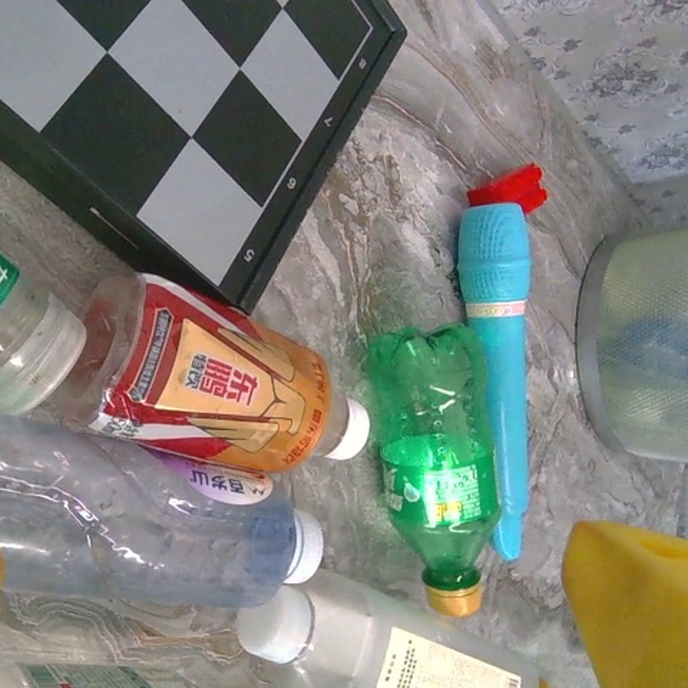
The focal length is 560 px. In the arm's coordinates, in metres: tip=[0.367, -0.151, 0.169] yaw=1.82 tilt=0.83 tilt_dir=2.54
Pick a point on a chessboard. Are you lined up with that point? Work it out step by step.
Chessboard: pixel (195, 121)
Where the gripper would land if lowered vertically: (72, 476)
Error right in the image ≈ 0.047 m
Error up in the image ≈ 0.126 m
Image right, in the arm's axes = (cos(yaw), sin(yaw)) = (cos(1.82), sin(1.82)) = (-0.247, 0.969)
Image up, in the arm's axes = (-sin(yaw), cos(yaw)) = (-0.969, -0.247)
Move = error right * image right + error up * image up = 0.047 * (-0.247, 0.969) + 0.126 * (-0.969, -0.247) = (-0.134, 0.014) m
Goal = tip + move = (0.367, -0.151) + (-0.134, 0.014) = (0.233, -0.137) m
Distance to move = sqrt((-0.134)^2 + 0.014^2) = 0.135 m
Lined up (within 0.02 m)? 0.135 >= 0.02, so no
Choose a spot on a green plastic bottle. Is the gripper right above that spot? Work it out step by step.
Green plastic bottle: pixel (427, 379)
Where the gripper would land if lowered vertically: (72, 476)
Error right in the image ≈ 0.177 m
Error up in the image ≈ 0.028 m
Image right, in the arm's axes = (cos(yaw), sin(yaw)) = (cos(1.82), sin(1.82)) = (-0.247, 0.969)
Image up, in the arm's axes = (-sin(yaw), cos(yaw)) = (-0.969, -0.247)
Move = error right * image right + error up * image up = 0.177 * (-0.247, 0.969) + 0.028 * (-0.969, -0.247) = (-0.071, 0.165) m
Goal = tip + move = (0.367, -0.151) + (-0.071, 0.165) = (0.296, 0.014) m
Distance to move = sqrt((-0.071)^2 + 0.165^2) = 0.180 m
Lined up (within 0.02 m)? 0.180 >= 0.02, so no
